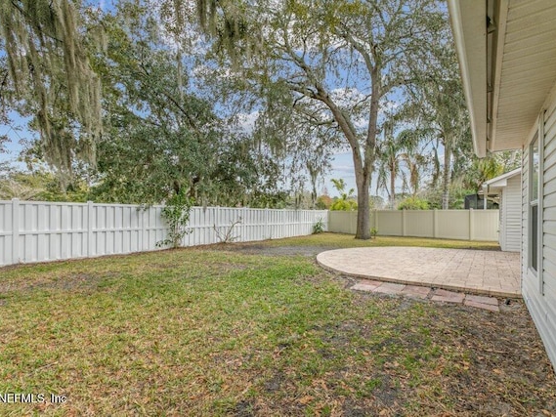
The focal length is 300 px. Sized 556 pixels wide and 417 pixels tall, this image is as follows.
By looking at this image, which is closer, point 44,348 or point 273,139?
point 44,348

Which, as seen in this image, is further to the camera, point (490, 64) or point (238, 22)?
point (238, 22)

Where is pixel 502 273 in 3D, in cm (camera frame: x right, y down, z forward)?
(373, 109, 511)

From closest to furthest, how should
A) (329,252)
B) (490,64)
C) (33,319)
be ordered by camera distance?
(490,64) < (33,319) < (329,252)

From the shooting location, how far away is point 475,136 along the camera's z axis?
3935 mm

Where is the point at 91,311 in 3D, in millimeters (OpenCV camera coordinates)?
(-1978, 1086, 3120)

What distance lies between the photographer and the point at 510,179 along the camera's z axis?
8.11 m

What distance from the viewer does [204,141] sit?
9.72 meters

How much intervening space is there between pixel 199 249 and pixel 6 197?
18.7 ft

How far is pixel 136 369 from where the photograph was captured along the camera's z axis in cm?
205

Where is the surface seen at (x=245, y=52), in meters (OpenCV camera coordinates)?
(-0.67, -3.22, 6.16)

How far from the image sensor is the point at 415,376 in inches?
81.1

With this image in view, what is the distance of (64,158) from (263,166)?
6827 millimetres

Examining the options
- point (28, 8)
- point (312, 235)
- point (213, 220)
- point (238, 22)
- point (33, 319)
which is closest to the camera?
point (33, 319)

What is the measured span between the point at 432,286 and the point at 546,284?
1.83 metres

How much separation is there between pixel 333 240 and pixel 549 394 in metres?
9.87

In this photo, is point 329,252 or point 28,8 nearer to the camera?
point 28,8

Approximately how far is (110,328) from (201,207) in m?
7.03

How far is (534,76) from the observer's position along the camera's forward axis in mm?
2319

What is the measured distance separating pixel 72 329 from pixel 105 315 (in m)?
0.36

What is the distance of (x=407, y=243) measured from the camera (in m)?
10.9

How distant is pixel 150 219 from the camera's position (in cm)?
800

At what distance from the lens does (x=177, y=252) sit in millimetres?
7704
